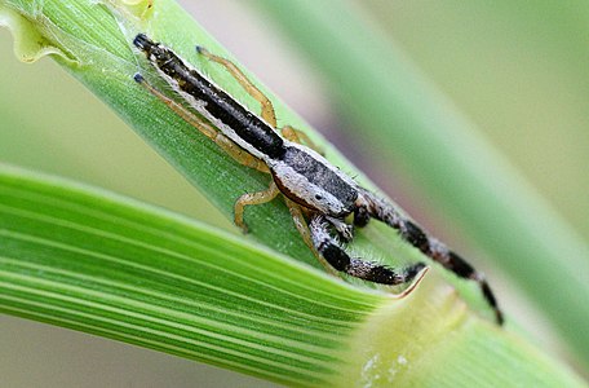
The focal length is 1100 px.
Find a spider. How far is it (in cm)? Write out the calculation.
Position in the image: (296, 173)
Endpoints: (133, 42), (500, 323)
Size in the image = √((500 - 133)² + (323 - 42)²) = 462 px
True size ≈ 1.6 cm
Depth = focal length × true size / size in the image = 1100 × 1.6 / 462 = 3.8 cm
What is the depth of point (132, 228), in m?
0.028
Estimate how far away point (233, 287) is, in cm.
3.0
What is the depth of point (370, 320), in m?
0.033
